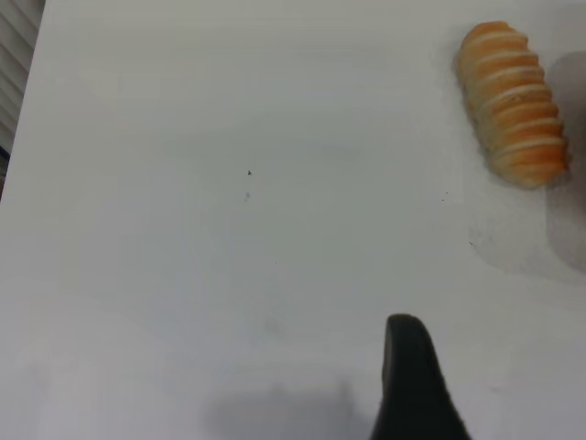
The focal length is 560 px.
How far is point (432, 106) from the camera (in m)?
0.49
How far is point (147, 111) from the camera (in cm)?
49.7
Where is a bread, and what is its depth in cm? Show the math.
Position in the image: (514, 112)
Edges: (480, 25), (542, 184)
Size in the image = √((542 - 480)² + (184 - 25)²) = 171 px
Physical size ≈ 14.5 cm
Depth = focal length · physical size / size in the image = 560 · 14.5 / 171 = 47.5 cm
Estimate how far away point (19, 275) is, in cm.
45.6
